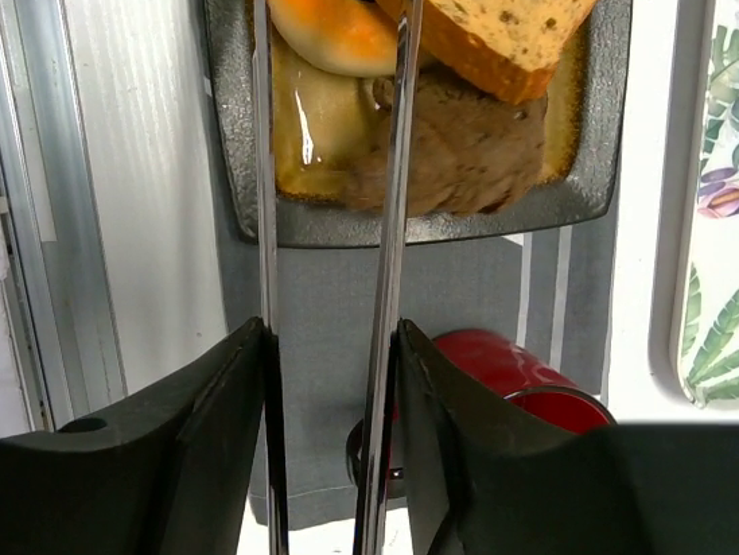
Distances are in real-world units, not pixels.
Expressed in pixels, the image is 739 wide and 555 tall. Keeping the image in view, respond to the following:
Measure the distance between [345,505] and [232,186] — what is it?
0.190 metres

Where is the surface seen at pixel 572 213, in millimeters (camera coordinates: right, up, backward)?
(105, 33, -274)

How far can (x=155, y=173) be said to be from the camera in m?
0.254

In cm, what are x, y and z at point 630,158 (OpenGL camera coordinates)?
(14.7, 6.7, -29.9)

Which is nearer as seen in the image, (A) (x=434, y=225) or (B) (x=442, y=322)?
(A) (x=434, y=225)

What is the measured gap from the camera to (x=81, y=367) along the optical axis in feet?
0.884

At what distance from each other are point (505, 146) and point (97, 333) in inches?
8.60

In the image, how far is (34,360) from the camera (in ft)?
0.862

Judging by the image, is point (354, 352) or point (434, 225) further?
point (354, 352)

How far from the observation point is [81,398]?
0.896 ft

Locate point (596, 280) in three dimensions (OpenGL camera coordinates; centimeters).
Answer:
(12.9, -0.2, -30.3)

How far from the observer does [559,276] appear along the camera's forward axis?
11.87 inches

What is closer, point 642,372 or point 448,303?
point 448,303

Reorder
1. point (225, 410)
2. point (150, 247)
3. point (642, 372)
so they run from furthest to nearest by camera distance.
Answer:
point (642, 372)
point (150, 247)
point (225, 410)

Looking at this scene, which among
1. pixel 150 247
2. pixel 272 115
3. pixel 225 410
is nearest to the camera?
pixel 225 410

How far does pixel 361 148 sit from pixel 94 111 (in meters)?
0.128

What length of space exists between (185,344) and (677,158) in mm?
295

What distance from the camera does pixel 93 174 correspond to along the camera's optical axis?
9.81 inches

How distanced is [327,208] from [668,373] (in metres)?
0.246

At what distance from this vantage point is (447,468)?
0.069 meters

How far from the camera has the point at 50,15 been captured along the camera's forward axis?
231 mm

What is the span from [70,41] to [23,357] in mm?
156

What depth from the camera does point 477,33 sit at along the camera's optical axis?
7.36 inches
